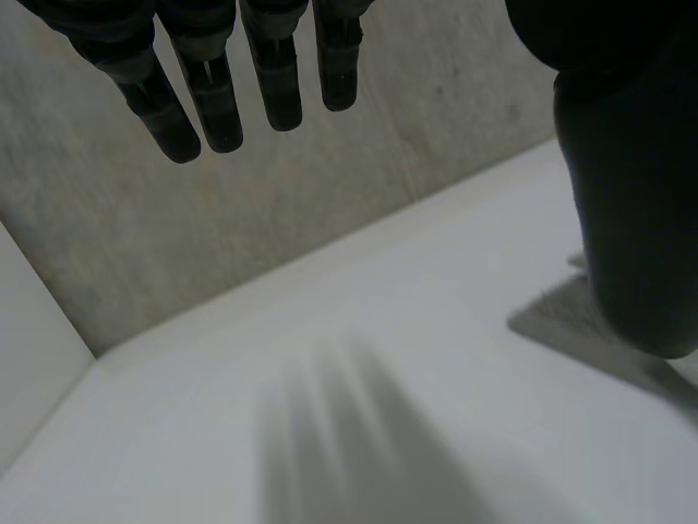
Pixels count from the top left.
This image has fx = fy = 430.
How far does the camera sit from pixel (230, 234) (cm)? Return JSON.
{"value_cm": 65.9}

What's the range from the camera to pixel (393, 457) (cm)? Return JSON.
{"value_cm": 24.5}

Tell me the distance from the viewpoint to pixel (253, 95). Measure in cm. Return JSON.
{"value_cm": 62.3}

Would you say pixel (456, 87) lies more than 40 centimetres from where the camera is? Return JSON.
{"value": true}

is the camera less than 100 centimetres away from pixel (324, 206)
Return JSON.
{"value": true}

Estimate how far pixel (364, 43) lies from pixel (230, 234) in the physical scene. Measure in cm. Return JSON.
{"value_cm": 35.3}

